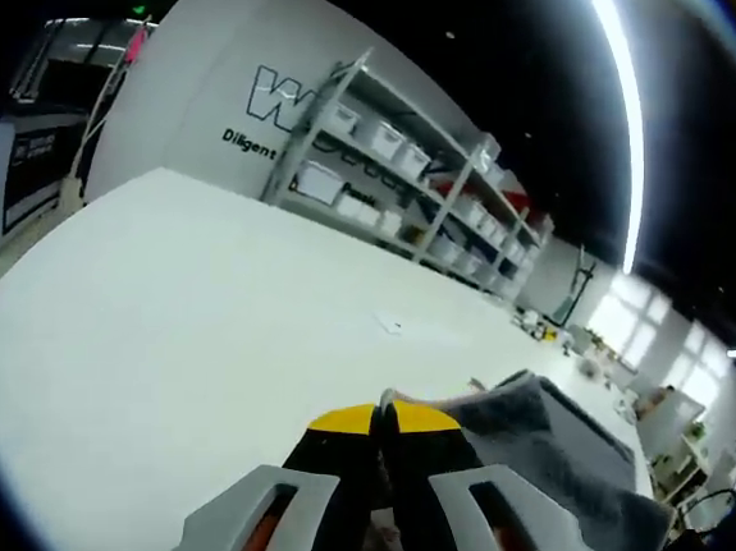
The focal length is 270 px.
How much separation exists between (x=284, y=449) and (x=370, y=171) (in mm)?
2846

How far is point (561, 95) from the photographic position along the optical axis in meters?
1.634

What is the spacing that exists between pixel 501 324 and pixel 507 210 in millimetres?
2958

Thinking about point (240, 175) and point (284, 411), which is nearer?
point (284, 411)

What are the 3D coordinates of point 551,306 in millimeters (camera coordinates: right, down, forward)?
(3843, 629, 4759)

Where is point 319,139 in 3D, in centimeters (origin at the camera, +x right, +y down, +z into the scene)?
(-46.3, -126.8, 229.5)

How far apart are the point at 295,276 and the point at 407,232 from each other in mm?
3019

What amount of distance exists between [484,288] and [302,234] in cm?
346.6

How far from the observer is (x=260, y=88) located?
180.5 cm

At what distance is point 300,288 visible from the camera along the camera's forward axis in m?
0.357

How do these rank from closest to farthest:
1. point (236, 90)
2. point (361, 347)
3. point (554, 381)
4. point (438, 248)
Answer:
point (361, 347) → point (554, 381) → point (236, 90) → point (438, 248)

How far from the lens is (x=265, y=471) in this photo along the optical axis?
61 mm

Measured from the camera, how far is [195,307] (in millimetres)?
202

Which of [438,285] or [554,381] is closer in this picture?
[554,381]

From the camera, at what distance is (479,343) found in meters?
0.534

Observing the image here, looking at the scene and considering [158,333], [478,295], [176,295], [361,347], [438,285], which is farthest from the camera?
[478,295]

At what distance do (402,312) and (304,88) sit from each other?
7.892ft

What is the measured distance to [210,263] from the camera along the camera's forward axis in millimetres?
285

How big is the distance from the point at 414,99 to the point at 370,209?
4.614 ft

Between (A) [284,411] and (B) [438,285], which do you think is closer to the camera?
(A) [284,411]

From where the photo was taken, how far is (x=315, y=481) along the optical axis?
0.195ft

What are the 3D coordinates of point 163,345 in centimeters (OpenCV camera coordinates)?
(-14.4, 4.8, 14.5)

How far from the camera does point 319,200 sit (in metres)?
2.245
